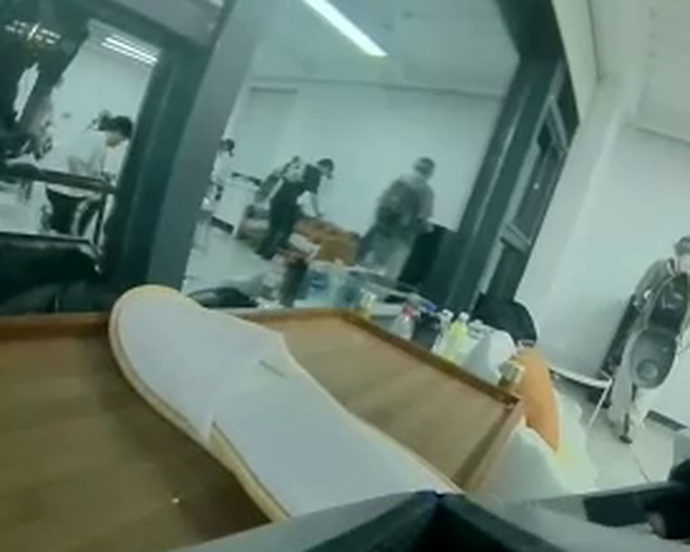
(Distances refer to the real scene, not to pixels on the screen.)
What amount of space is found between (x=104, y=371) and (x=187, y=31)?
1.983ft

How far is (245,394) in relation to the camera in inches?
8.91

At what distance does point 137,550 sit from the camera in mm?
136

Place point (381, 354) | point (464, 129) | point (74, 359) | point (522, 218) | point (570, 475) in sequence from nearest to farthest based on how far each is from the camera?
point (74, 359), point (381, 354), point (570, 475), point (522, 218), point (464, 129)

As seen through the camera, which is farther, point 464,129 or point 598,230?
point 464,129

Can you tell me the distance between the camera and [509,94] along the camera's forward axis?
1.948m

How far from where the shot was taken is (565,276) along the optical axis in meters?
2.872

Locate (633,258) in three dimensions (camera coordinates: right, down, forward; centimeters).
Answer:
(265.5, -22.0, 290.5)

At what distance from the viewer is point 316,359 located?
0.379m

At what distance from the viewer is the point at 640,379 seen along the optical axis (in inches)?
81.00

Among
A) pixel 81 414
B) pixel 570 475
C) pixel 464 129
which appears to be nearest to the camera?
pixel 81 414

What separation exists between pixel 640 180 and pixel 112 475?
4135 millimetres

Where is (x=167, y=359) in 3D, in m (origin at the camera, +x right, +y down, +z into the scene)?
(-0.117, 0.052, 0.241)

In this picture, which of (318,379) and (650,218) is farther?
(650,218)

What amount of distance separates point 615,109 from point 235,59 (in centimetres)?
299.8

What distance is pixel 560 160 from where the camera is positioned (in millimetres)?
2591

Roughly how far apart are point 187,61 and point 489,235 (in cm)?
176.3

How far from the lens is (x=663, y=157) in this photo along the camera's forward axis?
2805 mm

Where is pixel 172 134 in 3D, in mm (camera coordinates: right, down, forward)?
(-307, -247, 653)

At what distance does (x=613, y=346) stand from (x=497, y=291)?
132.5cm

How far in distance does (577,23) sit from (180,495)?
259.2 centimetres

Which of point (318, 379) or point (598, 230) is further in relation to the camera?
point (598, 230)

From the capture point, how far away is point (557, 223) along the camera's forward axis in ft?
8.509
